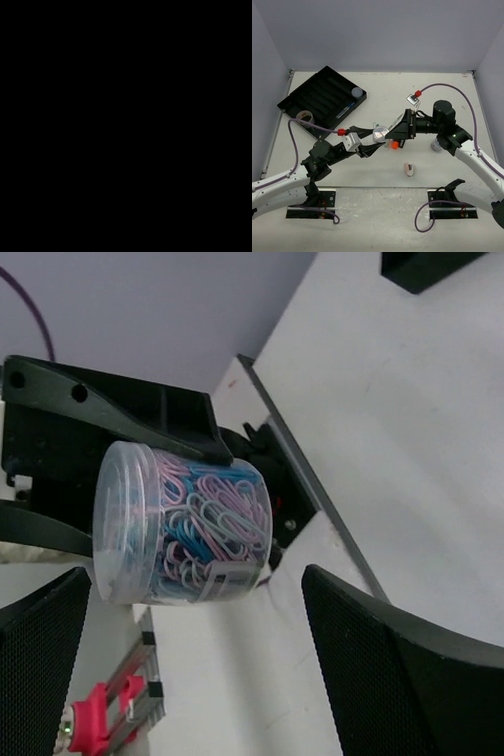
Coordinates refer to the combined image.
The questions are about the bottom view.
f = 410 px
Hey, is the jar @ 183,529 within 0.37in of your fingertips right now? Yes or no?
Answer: No.
